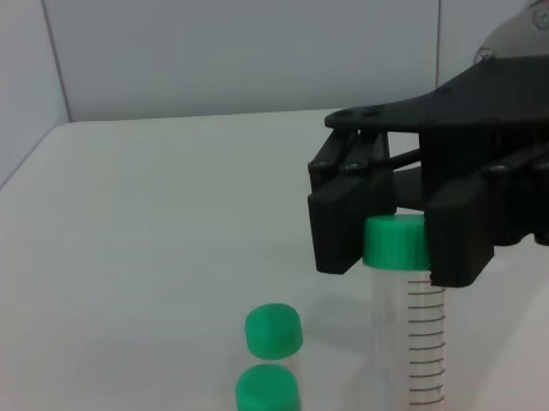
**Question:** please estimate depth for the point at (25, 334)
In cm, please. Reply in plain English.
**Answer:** The point at (25, 334) appears at a camera distance of 46.7 cm.

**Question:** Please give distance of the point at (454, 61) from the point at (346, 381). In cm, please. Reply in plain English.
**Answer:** The Euclidean distance from the point at (454, 61) to the point at (346, 381) measures 43.4 cm.

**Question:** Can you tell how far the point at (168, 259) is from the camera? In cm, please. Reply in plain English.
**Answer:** The estimated depth of the point at (168, 259) from the camera is 53.3 cm.

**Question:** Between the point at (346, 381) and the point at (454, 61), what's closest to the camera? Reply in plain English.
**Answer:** In the comparison between the point at (346, 381) and the point at (454, 61), the closer to the camera is the point at (346, 381).

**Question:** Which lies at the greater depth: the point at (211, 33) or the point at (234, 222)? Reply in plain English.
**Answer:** Seen from the camera, of the point at (211, 33) and the point at (234, 222) the further one is the point at (211, 33).

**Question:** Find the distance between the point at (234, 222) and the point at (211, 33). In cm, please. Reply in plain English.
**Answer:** The Euclidean distance from the point at (234, 222) to the point at (211, 33) measures 25.2 cm.

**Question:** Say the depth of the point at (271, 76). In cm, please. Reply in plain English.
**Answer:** From where the picture was taken, the point at (271, 76) is about 76.5 cm away.

